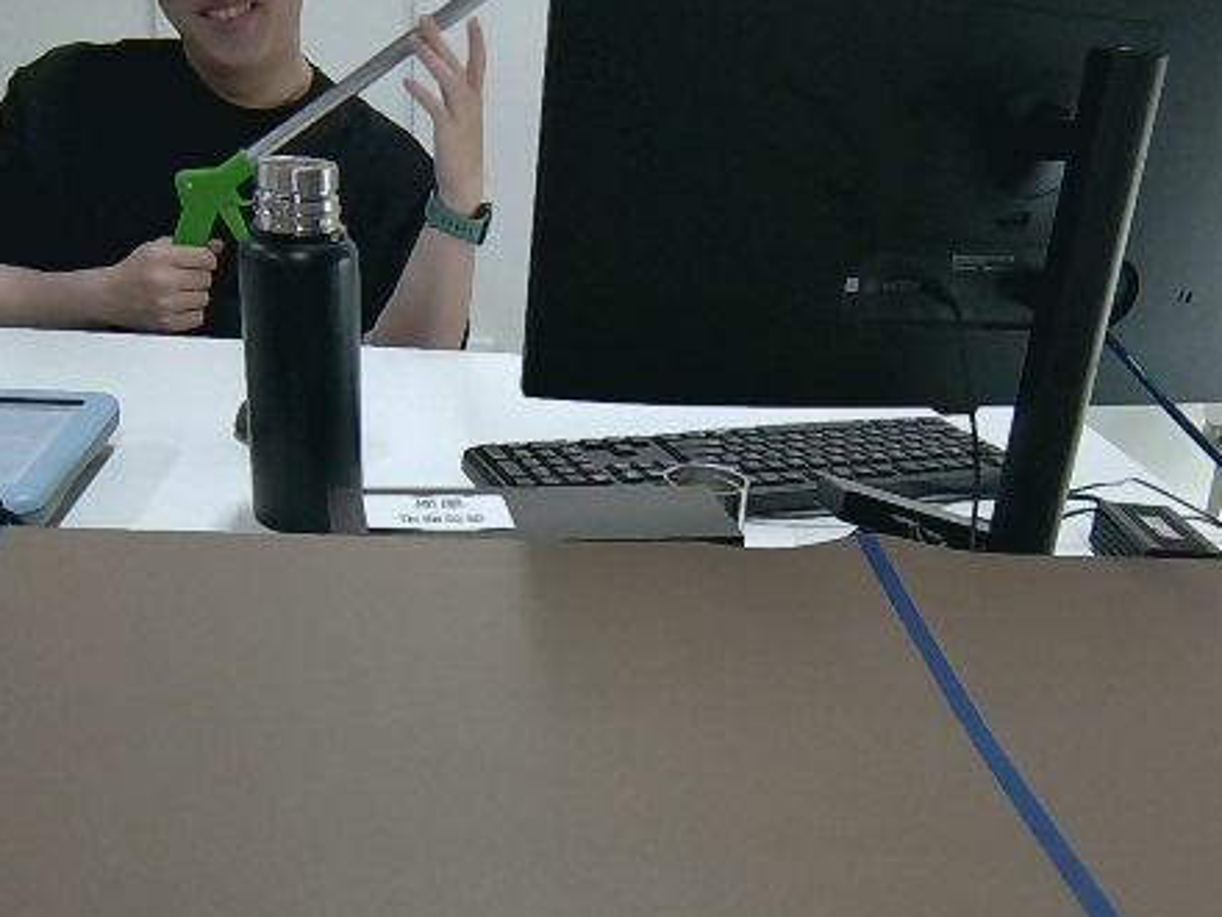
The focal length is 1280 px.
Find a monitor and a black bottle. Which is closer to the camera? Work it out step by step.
Monitor: at (809, 173), depth ≈ 66.5 cm
Black bottle: at (298, 262), depth ≈ 75.1 cm
Depths: 66.5 < 75.1
Closer: monitor
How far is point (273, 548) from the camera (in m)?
0.57
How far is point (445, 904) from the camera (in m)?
0.37
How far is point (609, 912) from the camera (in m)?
0.37
